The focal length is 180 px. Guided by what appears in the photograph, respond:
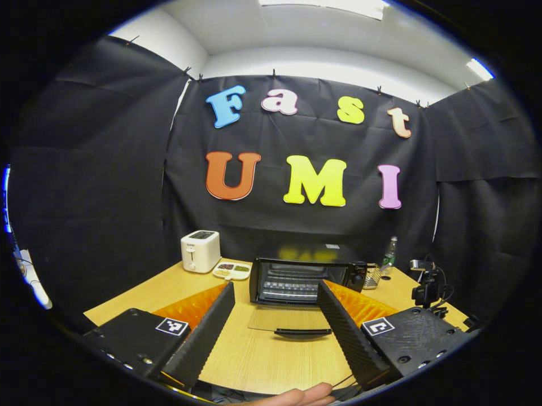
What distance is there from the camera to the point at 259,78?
876 mm

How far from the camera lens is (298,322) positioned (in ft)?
1.21

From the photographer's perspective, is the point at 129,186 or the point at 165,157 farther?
the point at 165,157

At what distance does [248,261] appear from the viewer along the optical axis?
880 millimetres

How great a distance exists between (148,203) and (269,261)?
29.34 inches

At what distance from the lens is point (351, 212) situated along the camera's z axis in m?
0.85

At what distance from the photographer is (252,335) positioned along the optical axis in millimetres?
311

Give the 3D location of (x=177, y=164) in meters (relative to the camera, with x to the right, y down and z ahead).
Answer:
(-0.507, -0.239, 0.866)

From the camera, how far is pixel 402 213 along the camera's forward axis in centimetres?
83.8

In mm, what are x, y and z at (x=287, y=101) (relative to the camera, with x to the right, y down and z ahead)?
(84, -663, 878)

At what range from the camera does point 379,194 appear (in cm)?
84.1

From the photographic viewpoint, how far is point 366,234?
84.8cm

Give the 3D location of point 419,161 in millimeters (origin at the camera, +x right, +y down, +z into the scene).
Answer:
(938, -309, 828)

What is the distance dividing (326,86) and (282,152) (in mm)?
606

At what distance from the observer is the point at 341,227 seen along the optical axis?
856 mm

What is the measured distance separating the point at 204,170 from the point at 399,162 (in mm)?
1096

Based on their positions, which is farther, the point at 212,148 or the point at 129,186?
the point at 212,148

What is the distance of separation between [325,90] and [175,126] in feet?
3.03

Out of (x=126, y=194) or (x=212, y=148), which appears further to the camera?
(x=212, y=148)

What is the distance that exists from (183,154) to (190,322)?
0.98 m

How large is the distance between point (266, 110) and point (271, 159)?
1.101 ft
